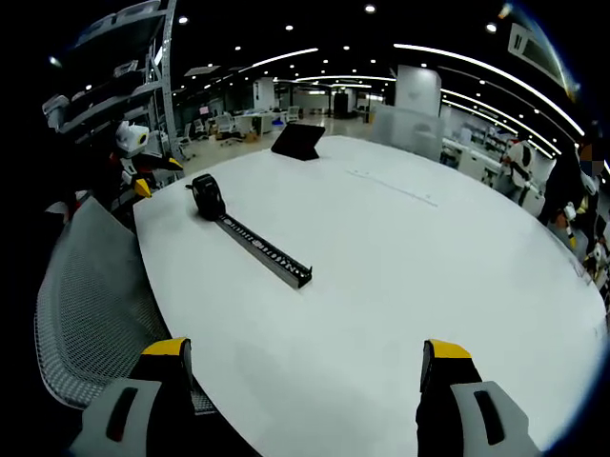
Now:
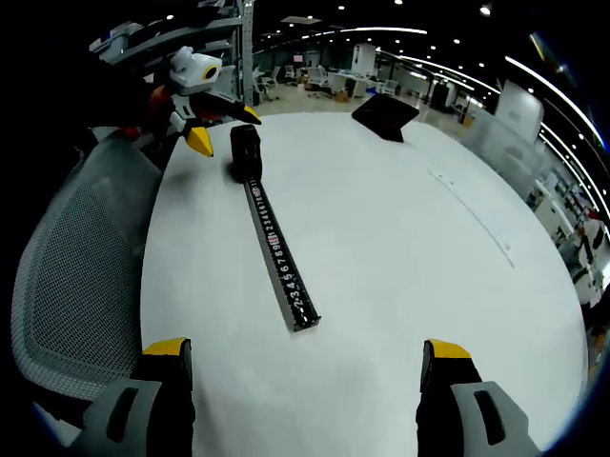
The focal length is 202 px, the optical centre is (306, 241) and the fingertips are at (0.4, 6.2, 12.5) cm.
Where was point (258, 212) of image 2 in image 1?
[238, 233]
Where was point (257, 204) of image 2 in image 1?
[233, 228]
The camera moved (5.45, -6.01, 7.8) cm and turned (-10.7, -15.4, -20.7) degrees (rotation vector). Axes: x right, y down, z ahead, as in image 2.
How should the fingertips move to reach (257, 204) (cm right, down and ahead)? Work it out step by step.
Match in image 1: (233, 228)
Lens distortion: small
With the camera's turn undone = (233, 228) rotated by (10.7, 15.4, 20.7) degrees = (303, 176)
Disparity in x = 303 - 257 = 46 px
Pixels from centre = 303 - 306 = -3 px
Depth = (focal length * move right - pixels from centre * move ahead) / disparity = (202 * 5.45 - (-3) * 7.8) / 46 = (1100.9 - (-23.4)) / 46 = 1124.3 / 46 = 24.4 cm
Right of the camera ≈ -6.1 cm
Down from the camera ≈ -4.6 cm
From the fingertips = (right, down, depth) - fingertips = (-6.1, -4.6, 24.4) - (0.4, 6.2, 12.5) = (-6.5, -10.8, 11.9) cm
Between the fingers? no
